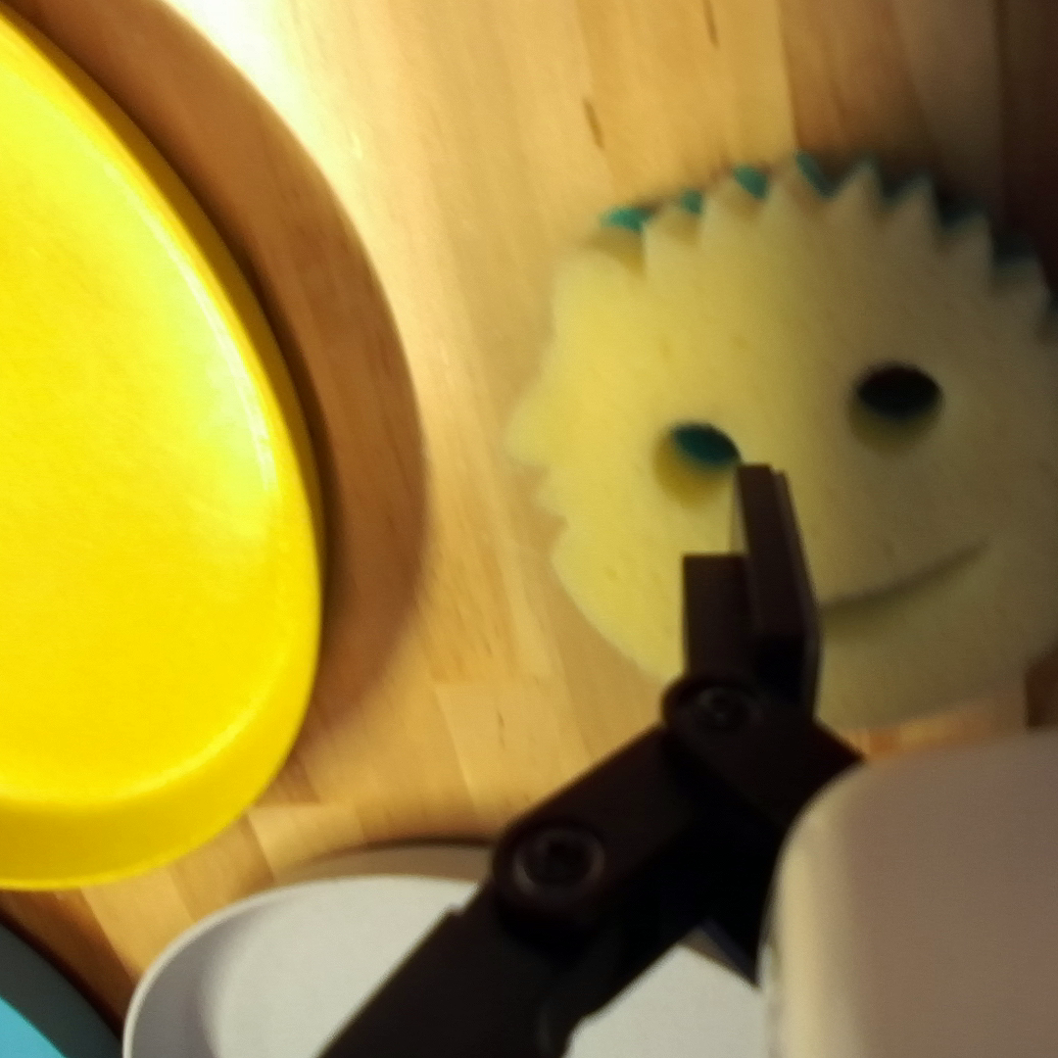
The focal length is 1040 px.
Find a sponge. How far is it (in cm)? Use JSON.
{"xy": [811, 332], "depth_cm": 16.1}
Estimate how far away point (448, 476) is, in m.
0.23
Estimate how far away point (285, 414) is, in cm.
22.1
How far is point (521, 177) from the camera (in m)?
0.20
